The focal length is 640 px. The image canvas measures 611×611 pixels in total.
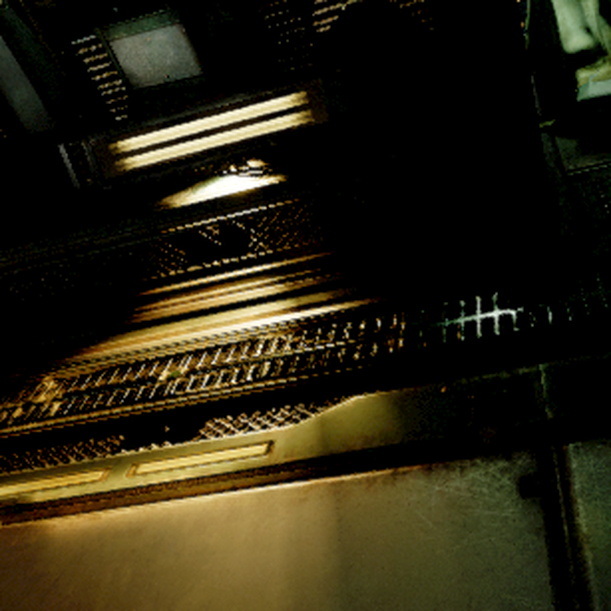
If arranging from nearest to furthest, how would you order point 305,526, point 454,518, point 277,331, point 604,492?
point 604,492 < point 454,518 < point 305,526 < point 277,331

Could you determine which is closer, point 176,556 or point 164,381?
point 176,556

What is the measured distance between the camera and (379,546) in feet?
6.63

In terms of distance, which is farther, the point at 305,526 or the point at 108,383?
the point at 108,383

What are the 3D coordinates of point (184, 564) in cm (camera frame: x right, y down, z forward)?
(-42, 93, 230)

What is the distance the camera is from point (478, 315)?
113 inches

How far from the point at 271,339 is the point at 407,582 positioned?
170 centimetres

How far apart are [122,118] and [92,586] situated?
15.2 feet

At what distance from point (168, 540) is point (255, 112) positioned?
295cm

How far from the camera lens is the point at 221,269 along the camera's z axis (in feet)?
13.3

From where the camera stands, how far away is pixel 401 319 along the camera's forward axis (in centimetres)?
307

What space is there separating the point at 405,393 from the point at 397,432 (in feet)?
0.75

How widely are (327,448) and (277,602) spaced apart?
0.63 metres

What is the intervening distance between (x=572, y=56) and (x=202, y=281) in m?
2.80

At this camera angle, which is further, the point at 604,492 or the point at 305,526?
the point at 305,526

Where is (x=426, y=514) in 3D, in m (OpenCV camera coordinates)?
(0.41, 0.71, 2.05)

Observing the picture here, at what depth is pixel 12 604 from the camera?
2.48 m

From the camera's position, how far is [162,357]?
3.59 m

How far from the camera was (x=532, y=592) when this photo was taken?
1.66 meters

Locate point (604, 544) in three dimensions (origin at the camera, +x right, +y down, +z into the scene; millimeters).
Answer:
(878, 707, 1689)

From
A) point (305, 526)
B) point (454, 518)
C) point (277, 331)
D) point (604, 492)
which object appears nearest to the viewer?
point (604, 492)

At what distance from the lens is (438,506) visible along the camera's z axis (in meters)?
2.06

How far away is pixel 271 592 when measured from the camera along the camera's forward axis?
204cm
